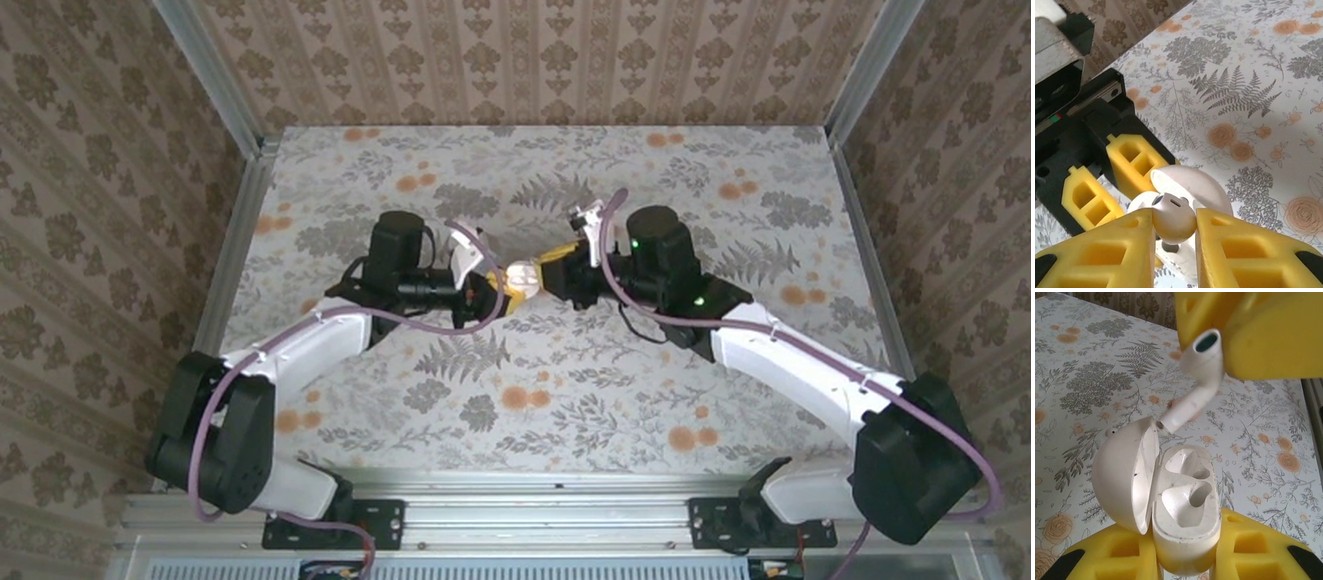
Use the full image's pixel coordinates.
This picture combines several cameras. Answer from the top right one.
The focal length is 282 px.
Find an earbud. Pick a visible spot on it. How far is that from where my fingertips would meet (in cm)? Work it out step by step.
Where the fingertips would meet: pixel (1174, 222), depth ≈ 9.3 cm
Earbud: pixel (1173, 219), depth ≈ 8.6 cm
Forward = object depth - fingertip depth = 8.6 - 9.3 = -0.7 cm
Right of the fingertips ≈ -0.1 cm
Down from the fingertips ≈ -0.4 cm
Total distance = √(forward² + right² + down²) = √((-0.7)² + (-0.1)² + (-0.4)²) = 0.8 cm
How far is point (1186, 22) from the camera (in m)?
0.625
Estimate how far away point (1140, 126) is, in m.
0.160
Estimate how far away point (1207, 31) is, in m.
0.570
